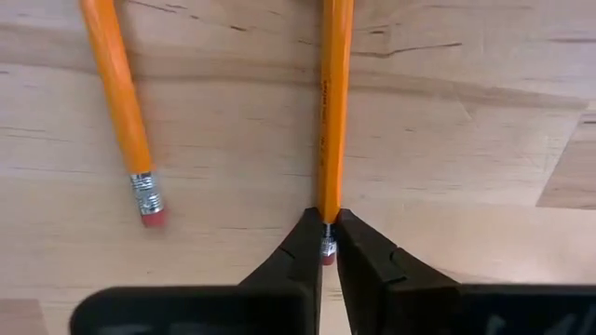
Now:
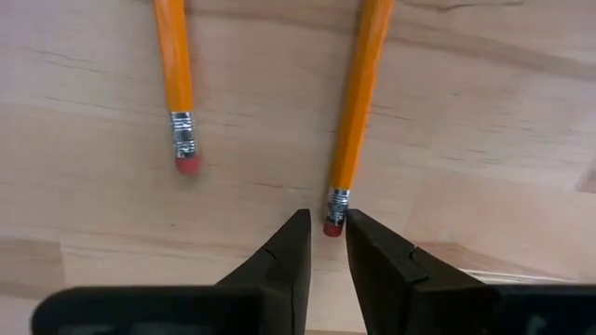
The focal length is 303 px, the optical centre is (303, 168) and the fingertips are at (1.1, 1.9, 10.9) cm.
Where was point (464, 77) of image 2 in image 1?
[415, 114]
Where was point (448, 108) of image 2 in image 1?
[404, 143]
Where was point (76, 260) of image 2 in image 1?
[57, 313]
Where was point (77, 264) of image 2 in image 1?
[58, 317]
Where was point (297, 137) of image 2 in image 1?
[262, 182]
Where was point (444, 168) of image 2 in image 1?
[409, 198]
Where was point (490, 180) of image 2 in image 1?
[454, 205]
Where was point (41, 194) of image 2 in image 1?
[11, 256]
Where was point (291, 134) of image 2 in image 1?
[255, 180]
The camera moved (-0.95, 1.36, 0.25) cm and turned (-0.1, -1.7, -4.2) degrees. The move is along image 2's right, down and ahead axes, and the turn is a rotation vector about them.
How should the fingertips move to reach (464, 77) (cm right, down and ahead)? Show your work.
Match in image 1: (415, 114)
Lens distortion: small
With the camera's turn undone = (415, 114) rotated by (0.1, 1.7, 4.2) degrees = (429, 122)
Shift in y = 122 - 77 = 45 px
Pixels from centre = 122 - 168 = -46 px
Depth = (focal length · move down - pixels from centre · move ahead) / shift = (303 · 1.36 - (-46) · 0.25) / 45 = (412.08 - (-11.5)) / 45 = 423.58 / 45 = 9.4 cm
Right of the camera = (x - centre x) · depth / focal length = (464 - 303) · 9.4 / 303 = 5.0 cm
Down from the camera = (y - centre y) · depth / focal length = (77 - 168) · 9.4 / 303 = -2.8 cm
Offset = (right, down, depth) - fingertips = (5.0, -2.8, 9.4) - (1.1, 1.9, 10.9) = (3.9, -4.7, -1.5) cm
Would closing now pinch that exact spot? no
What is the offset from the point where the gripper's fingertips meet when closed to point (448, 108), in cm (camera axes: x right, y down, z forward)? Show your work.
Match in image 1: (404, 143)
Lens distortion: small
With the camera's turn undone = (404, 143) rotated by (0.1, 1.7, 4.2) degrees = (416, 150)
Shift in y = 150 - 108 = 42 px
Pixels from centre = 150 - 168 = -18 px
Depth = (focal length · move down - pixels from centre · move ahead) / shift = (303 · 1.36 - (-18) · 0.25) / 42 = (412.08 - (-4.5)) / 42 = 416.58 / 42 = 9.9 cm
Right of the camera = (x - centre x) · depth / focal length = (448 - 303) · 9.9 / 303 = 4.7 cm
Down from the camera = (y - centre y) · depth / focal length = (108 - 168) · 9.9 / 303 = -2.0 cm
Offset = (right, down, depth) - fingertips = (4.7, -2.0, 9.9) - (1.1, 1.9, 10.9) = (3.6, -3.9, -1.0) cm
Would closing now pinch that exact spot? no
